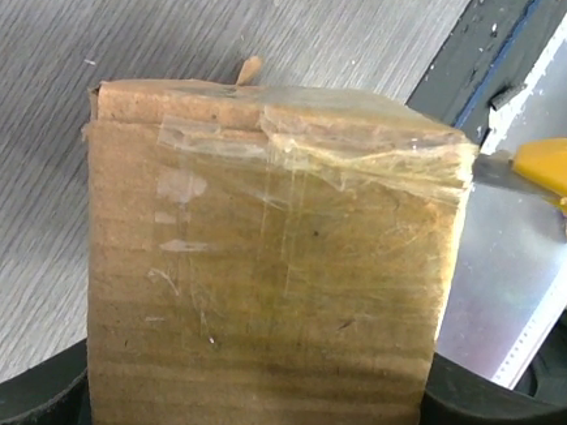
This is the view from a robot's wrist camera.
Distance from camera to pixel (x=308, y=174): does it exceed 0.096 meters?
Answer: No.
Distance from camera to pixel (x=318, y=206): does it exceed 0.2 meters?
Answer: No.
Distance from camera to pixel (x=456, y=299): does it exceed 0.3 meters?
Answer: Yes.
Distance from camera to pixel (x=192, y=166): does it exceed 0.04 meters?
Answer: Yes.
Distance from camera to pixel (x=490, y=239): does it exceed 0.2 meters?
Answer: Yes.
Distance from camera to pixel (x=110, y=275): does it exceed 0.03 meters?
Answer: Yes.
